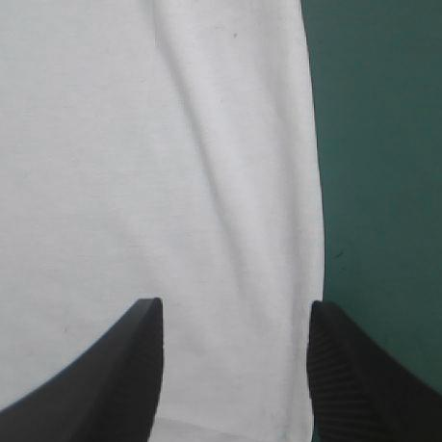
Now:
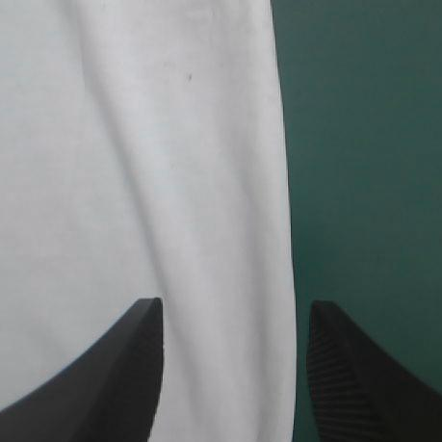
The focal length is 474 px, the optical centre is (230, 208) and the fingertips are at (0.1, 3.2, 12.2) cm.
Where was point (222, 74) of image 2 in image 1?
[260, 30]
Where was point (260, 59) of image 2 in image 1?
[288, 13]
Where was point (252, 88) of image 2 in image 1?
[283, 37]
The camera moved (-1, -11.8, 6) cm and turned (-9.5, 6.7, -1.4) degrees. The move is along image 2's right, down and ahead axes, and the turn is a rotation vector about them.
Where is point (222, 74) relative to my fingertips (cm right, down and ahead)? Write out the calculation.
In image 1: (260, 30)
Lens distortion: small
With the camera's turn undone = (260, 30) rotated by (9.5, -6.7, 1.4) degrees = (210, -66)
Parallax in y = -66 - 74 = -140 px
Pixels from centre = -66 - 208 = -274 px
Depth = (focal length × move down - pixels from centre × move ahead) / parallax = (474 × (-11.8) - (-274) × 6) / (-140) = (-5593.2 - (-1644)) / (-140) = -3949.2 / (-140) = 28.2 cm
Right of the camera = (x - centre x) × depth / focal length = (222 - 230) × 28.2 / 474 = -0.5 cm
Down from the camera = (y - centre y) × depth / focal length = (74 - 208) × 28.2 / 474 = -8.0 cm
From the fingertips = (right, down, depth) - fingertips = (-0.5, -8.0, 28.2) - (0.1, 3.2, 12.2) = (-0.6, -11.2, 16.0) cm
Between the fingers? no
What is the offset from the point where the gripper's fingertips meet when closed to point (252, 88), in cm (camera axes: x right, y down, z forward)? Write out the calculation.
In image 1: (283, 37)
Lens distortion: small
With the camera's turn undone = (283, 37) rotated by (9.5, -6.7, 1.4) degrees = (235, -56)
Parallax in y = -56 - 88 = -144 px
Pixels from centre = -56 - 208 = -264 px
Depth = (focal length × move down - pixels from centre × move ahead) / parallax = (474 × (-11.8) - (-264) × 6) / (-144) = (-5593.2 - (-1584)) / (-144) = -4009.2 / (-144) = 27.8 cm
Right of the camera = (x - centre x) × depth / focal length = (252 - 230) × 27.8 / 474 = 1.3 cm
Down from the camera = (y - centre y) × depth / focal length = (88 - 208) × 27.8 / 474 = -7.0 cm
From the fingertips = (right, down, depth) - fingertips = (1.3, -7.0, 27.8) - (0.1, 3.2, 12.2) = (1.2, -10.2, 15.6) cm
Between the fingers? no
